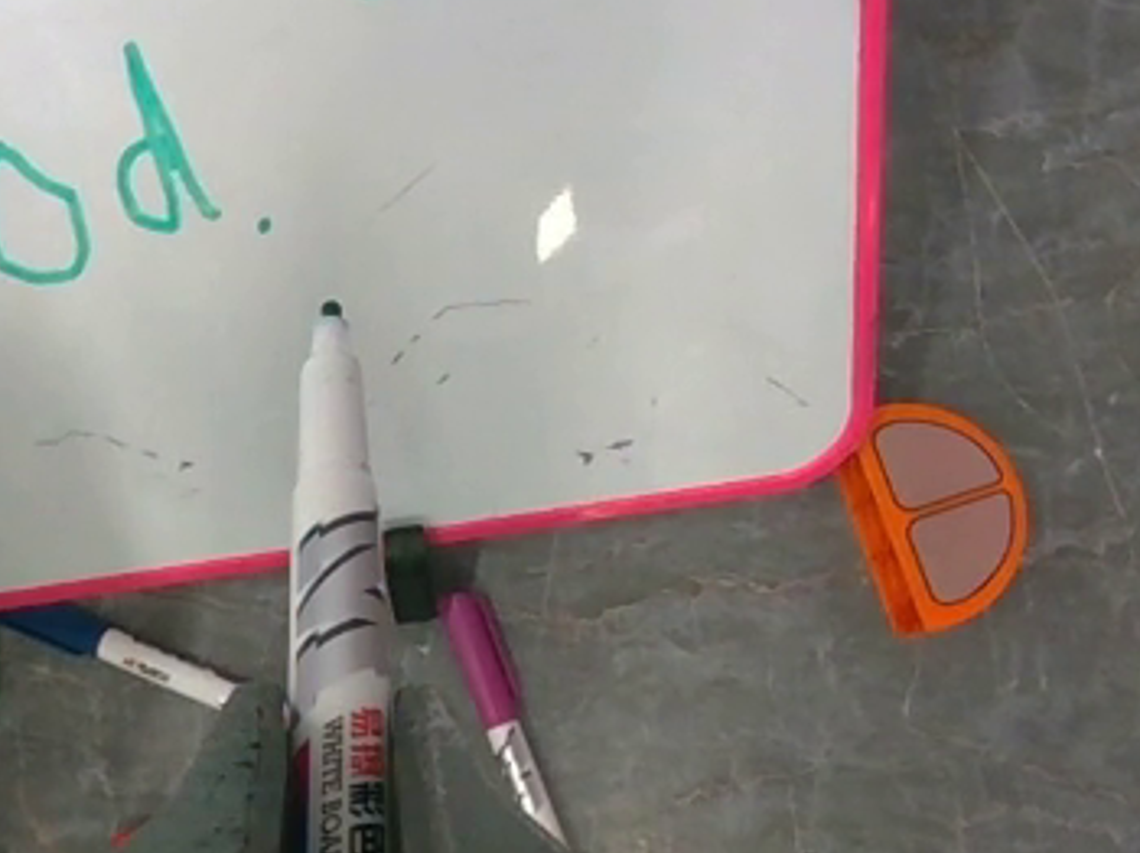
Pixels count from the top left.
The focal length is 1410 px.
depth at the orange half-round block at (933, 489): 38 centimetres
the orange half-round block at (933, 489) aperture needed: 4 centimetres
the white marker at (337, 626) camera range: 14 centimetres
